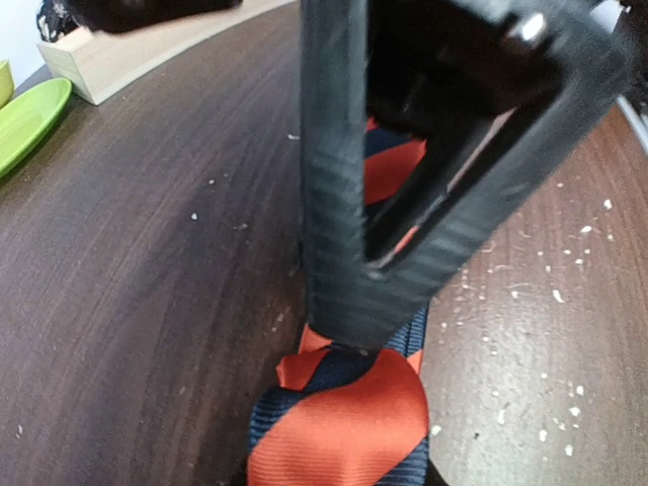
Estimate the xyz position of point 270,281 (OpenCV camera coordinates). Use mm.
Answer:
(-23, 11, 128)

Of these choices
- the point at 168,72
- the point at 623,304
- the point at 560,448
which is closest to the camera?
the point at 560,448

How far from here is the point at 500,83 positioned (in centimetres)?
5.5

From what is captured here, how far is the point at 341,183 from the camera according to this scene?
0.05 metres

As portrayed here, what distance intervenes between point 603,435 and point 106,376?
0.19 m

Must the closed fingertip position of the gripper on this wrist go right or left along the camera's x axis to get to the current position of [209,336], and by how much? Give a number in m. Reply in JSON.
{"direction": "left", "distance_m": 0.046}

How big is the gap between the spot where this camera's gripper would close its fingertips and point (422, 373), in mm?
35

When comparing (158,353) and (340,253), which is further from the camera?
(158,353)

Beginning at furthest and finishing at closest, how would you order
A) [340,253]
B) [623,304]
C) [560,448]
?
[623,304], [560,448], [340,253]

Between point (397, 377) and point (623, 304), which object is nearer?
point (397, 377)

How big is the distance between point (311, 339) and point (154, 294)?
0.07m

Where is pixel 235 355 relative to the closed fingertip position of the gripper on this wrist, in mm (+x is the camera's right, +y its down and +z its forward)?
(-35, -17, 20)

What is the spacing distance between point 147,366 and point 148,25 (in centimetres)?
12.0

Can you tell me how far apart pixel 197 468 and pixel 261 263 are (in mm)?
80

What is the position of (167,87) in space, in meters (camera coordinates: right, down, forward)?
(-0.125, -0.125, 0.217)

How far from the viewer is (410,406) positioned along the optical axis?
0.06 meters

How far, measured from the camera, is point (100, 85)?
209mm

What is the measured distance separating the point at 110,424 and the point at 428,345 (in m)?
0.12

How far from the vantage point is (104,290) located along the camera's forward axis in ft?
0.42

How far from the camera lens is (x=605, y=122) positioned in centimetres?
19.2

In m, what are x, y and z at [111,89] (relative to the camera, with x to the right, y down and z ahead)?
(-0.183, -0.135, 0.220)

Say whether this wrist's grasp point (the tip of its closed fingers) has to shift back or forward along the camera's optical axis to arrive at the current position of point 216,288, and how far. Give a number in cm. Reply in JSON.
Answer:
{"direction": "forward", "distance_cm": 3.4}

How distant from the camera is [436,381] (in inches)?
4.18

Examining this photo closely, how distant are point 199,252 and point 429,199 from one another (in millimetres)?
94

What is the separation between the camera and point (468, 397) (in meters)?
0.10

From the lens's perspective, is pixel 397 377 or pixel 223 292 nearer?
pixel 397 377

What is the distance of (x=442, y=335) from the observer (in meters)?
0.12
